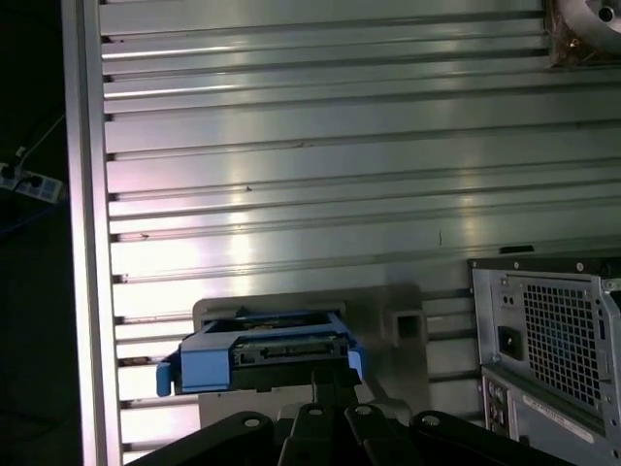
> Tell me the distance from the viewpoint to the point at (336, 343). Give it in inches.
8.7 inches
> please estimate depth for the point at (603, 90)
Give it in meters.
0.392 meters
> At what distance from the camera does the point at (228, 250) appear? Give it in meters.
0.374 meters
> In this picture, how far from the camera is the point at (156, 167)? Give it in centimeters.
37.7 centimeters
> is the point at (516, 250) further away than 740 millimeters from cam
no
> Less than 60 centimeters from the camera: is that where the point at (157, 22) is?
yes
